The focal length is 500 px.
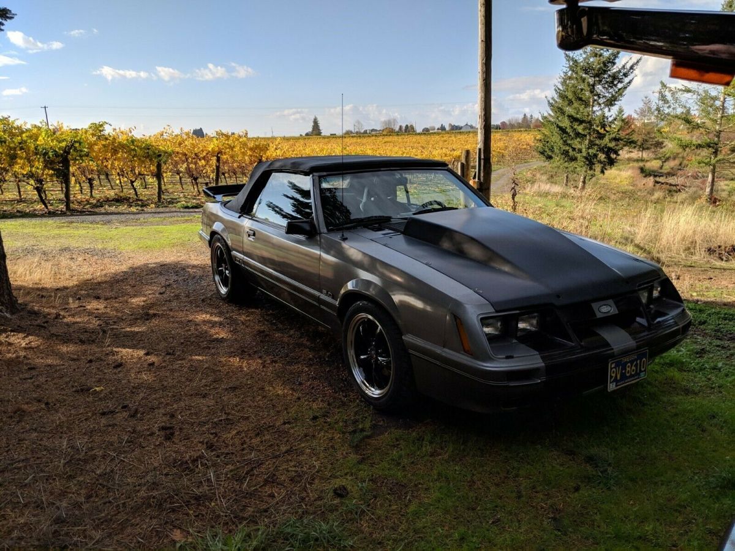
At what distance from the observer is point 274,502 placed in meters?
2.46

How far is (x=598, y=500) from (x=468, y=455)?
70cm

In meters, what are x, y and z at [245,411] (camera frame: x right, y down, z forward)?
(-0.83, 0.92, 3.39)

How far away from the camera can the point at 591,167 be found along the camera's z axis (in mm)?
32531

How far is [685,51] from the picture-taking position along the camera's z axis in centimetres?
160

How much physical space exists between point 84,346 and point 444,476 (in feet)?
11.5

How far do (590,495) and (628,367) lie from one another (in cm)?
78

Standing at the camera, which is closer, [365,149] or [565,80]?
[565,80]

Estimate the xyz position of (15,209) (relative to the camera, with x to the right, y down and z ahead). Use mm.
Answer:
(-13540, -2534, 19219)

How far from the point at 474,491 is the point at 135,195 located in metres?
26.0

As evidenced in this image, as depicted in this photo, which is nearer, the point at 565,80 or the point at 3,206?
the point at 3,206

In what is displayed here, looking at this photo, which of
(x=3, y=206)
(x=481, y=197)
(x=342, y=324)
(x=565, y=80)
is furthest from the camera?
(x=565, y=80)

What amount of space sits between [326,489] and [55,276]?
20.6 feet

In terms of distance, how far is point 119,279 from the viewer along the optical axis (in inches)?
276

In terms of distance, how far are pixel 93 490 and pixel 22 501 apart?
1.00ft

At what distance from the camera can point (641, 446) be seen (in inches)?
113

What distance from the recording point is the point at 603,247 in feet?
11.9

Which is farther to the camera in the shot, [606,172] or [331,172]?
[606,172]

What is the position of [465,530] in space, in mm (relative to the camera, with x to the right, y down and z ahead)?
(444, 1153, 2258)

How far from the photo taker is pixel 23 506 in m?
2.40

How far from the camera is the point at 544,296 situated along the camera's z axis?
2746mm

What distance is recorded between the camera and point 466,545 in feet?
7.11

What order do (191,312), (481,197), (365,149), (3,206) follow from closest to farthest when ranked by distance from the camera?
(481,197) < (191,312) < (3,206) < (365,149)
